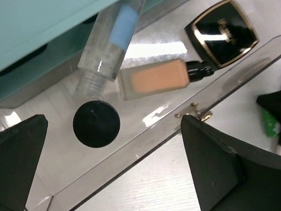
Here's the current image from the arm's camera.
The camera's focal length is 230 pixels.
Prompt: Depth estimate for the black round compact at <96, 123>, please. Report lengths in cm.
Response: 21.7

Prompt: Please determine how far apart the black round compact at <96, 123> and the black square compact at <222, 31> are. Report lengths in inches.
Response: 6.7

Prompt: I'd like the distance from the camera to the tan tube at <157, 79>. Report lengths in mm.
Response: 234

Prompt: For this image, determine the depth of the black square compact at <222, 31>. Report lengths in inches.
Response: 10.2

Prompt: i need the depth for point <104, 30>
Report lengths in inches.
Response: 8.4

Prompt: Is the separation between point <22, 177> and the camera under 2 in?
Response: No

